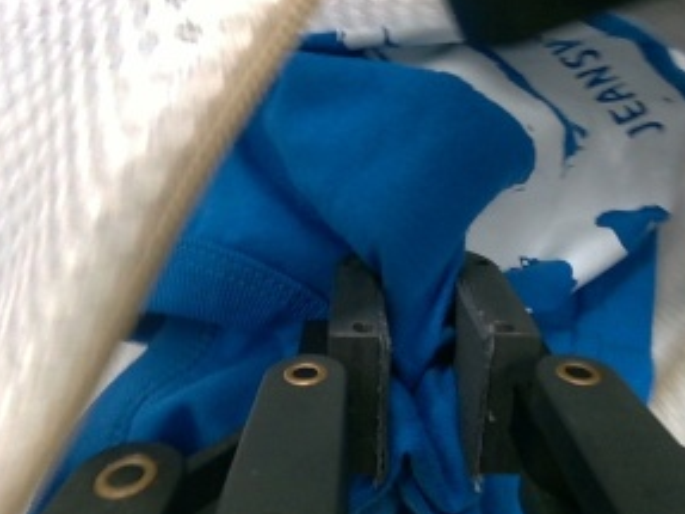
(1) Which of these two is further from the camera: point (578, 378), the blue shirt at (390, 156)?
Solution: blue shirt at (390, 156)
